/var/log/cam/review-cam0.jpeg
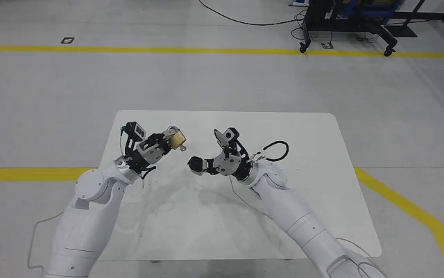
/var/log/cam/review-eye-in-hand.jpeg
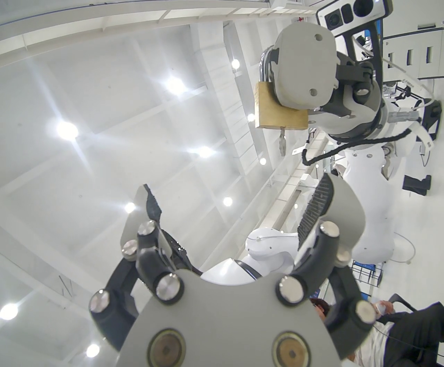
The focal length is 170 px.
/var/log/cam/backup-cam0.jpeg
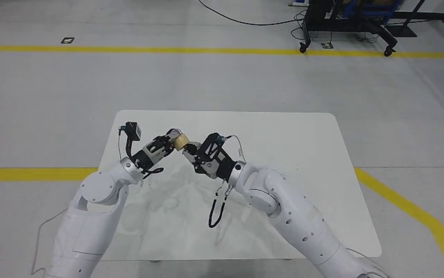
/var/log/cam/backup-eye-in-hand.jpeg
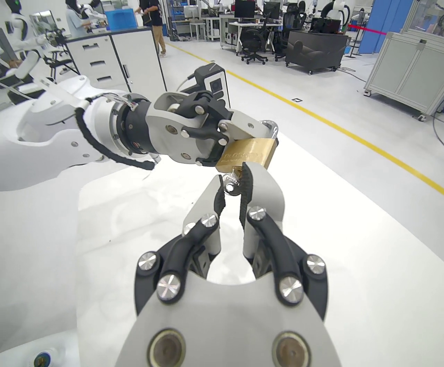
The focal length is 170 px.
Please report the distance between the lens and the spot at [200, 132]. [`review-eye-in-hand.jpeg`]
5.25 m
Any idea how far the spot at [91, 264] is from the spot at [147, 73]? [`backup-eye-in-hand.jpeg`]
2.21 m
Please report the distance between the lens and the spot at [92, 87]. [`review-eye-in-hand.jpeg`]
3.27 m
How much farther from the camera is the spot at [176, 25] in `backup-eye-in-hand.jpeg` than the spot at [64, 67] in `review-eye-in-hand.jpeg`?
2.01 m
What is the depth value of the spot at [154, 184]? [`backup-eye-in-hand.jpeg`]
0.42 m
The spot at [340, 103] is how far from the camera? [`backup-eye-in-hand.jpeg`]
2.43 m
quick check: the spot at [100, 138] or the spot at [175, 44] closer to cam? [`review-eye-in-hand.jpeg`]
The spot at [100, 138]
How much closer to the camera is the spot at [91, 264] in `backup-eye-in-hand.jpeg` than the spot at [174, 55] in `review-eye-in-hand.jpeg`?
4.08 m
